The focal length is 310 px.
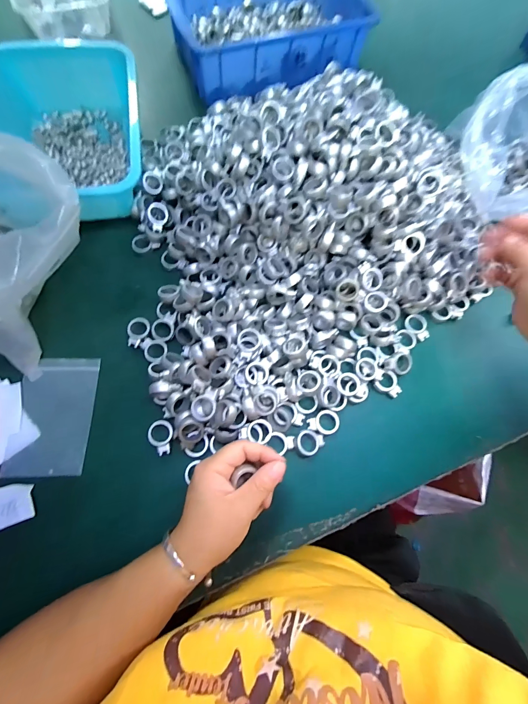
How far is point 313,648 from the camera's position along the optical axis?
8.33 inches

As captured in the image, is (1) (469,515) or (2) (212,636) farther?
(1) (469,515)

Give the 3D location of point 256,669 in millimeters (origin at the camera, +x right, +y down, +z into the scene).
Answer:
(-5, 211, 206)

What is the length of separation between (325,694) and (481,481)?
0.406 meters

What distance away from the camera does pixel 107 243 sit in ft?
1.404

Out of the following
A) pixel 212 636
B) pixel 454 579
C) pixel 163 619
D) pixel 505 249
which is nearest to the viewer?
pixel 212 636

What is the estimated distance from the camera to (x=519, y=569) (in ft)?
2.949

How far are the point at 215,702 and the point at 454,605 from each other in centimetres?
30.2

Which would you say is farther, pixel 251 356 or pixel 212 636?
pixel 251 356

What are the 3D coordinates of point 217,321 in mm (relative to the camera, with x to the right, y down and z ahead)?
(-54, -35, 360)

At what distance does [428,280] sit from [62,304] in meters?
0.447

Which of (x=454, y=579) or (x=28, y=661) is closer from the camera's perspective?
(x=28, y=661)

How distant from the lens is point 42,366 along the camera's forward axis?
350mm

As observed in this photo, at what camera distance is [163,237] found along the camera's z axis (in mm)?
411

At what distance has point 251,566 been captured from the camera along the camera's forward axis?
29.9 cm

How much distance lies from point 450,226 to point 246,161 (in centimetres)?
25.6

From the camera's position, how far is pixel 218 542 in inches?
9.80

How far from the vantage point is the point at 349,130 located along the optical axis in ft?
1.186

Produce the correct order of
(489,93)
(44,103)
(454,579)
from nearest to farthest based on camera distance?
(489,93) → (44,103) → (454,579)

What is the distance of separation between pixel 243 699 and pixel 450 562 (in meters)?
1.019

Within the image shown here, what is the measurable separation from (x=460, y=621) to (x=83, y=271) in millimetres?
605

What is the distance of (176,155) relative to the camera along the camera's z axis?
419 millimetres

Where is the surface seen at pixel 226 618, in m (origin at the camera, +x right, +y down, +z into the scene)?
(-0.028, 0.200, 0.232)
